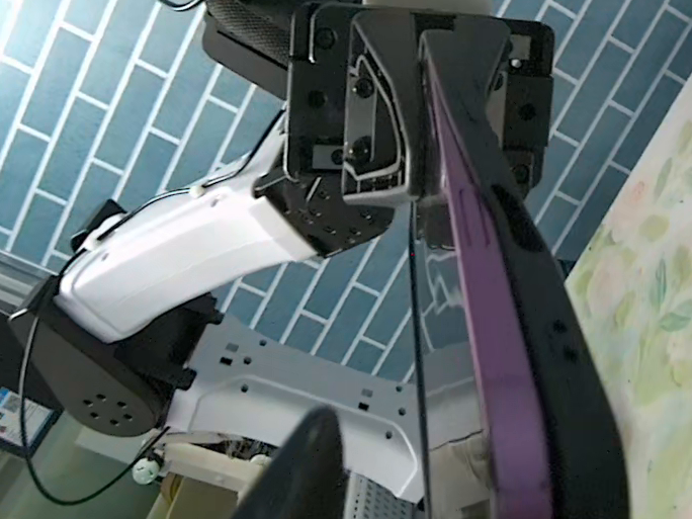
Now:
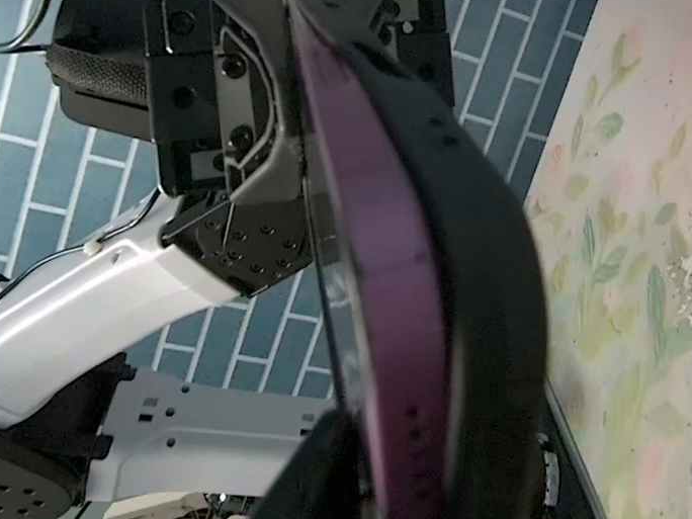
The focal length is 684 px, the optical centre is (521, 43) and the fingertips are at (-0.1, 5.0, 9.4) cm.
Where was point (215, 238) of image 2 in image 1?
[300, 195]
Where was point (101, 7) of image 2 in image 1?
out of view
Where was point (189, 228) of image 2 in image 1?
[279, 183]
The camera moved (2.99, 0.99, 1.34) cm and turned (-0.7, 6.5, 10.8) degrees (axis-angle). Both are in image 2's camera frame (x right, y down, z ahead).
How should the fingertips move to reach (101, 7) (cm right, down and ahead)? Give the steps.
In image 1: out of view, so can't triangulate
Depth ≈ 26.3 cm
Right of the camera = (x − centre x) × depth / focal length = (101 − 521) × 26.3 / 684 = -16.1 cm
Down from the camera = (y − centre y) × depth / focal length = (7 − 43) × 26.3 / 684 = -1.4 cm
From the fingertips = (right, down, depth) − fingertips = (-16.1, -1.4, 26.3) − (-0.1, 5.0, 9.4) = (-16.0, -6.4, 16.9) cm
Would the fingertips close on that exact spot? no
